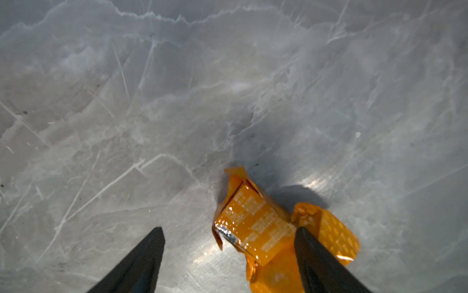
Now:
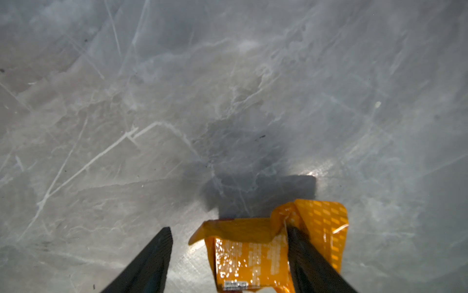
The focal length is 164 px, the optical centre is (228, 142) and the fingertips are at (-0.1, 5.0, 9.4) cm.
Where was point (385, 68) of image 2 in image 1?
[362, 103]
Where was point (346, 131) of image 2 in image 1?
[331, 159]
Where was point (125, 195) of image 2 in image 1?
[134, 220]
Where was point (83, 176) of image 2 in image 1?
[96, 203]
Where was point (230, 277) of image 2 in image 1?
out of view
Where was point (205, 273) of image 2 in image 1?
[209, 289]
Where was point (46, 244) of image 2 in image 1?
[62, 265]
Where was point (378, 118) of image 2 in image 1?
[359, 147]
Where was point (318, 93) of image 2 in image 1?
[304, 126]
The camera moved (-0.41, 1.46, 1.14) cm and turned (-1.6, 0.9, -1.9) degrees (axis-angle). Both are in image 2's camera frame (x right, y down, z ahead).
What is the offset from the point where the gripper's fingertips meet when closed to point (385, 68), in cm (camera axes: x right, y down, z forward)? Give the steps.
Match in image 1: (362, 103)
Lens distortion: small
With the camera's turn undone = (362, 103) rotated by (1.6, -0.9, 1.9) degrees = (360, 103)
Disparity in y = 103 - 68 = 35 px
Pixels from centre = 103 - 142 = -39 px
Depth = (focal length * move down - pixels from centre * move ahead) / disparity = (164 * 1.46 - (-39) * 1.14) / 35 = (239.44 - (-44.46)) / 35 = 283.9 / 35 = 8.1 cm
Right of the camera: about 7.8 cm
Down from the camera: about -3.4 cm
Offset = (right, down, depth) - fingertips = (7.8, -3.4, 8.1) - (-0.1, 5.0, 9.4) = (7.9, -8.4, -1.3) cm
Between the fingers? no
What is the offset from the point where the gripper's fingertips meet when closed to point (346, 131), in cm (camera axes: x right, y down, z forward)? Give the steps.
Match in image 1: (331, 159)
Lens distortion: small, but non-square pixels can throw off triangulation
Depth: about 9.2 cm
Right of the camera = (x - centre x) * depth / focal length = (346 - 228) * 9.2 / 164 = 6.6 cm
Down from the camera = (y - centre y) * depth / focal length = (131 - 142) * 9.2 / 164 = -0.6 cm
Offset = (right, down, depth) - fingertips = (6.6, -0.6, 9.2) - (-0.1, 5.0, 9.4) = (6.7, -5.6, -0.2) cm
Between the fingers? no
